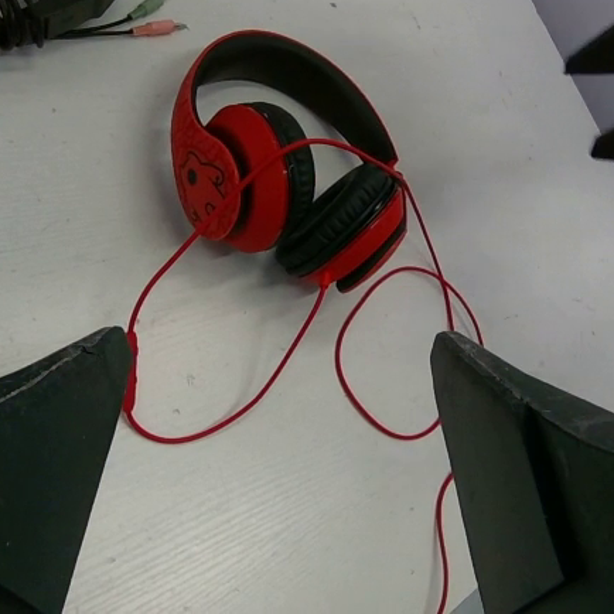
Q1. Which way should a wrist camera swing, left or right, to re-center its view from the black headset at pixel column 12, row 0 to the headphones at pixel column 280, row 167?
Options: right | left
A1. right

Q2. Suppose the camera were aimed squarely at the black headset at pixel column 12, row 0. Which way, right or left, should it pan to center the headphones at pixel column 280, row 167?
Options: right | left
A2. right

